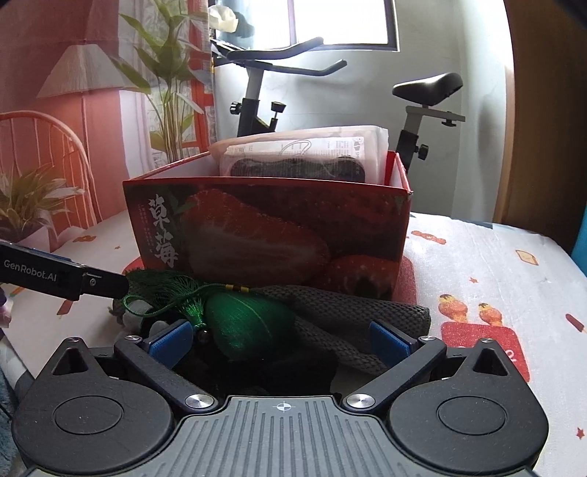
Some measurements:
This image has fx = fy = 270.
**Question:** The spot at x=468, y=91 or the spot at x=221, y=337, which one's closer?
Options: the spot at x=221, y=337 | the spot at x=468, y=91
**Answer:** the spot at x=221, y=337

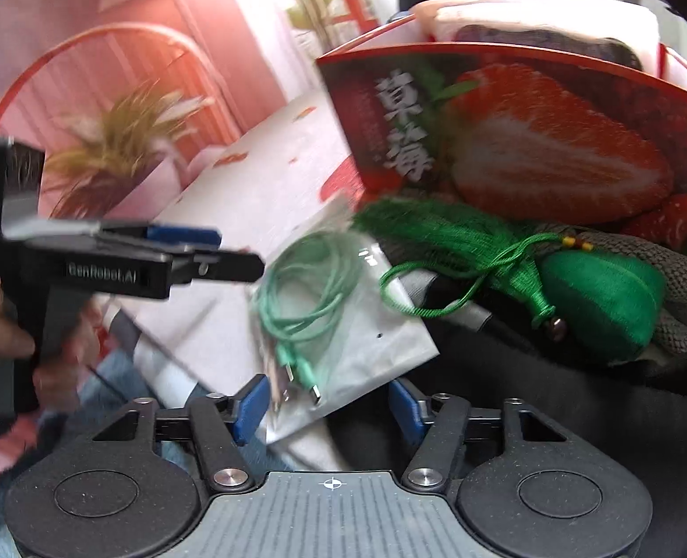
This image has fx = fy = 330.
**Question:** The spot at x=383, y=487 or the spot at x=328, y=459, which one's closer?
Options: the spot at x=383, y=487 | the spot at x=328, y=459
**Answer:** the spot at x=383, y=487

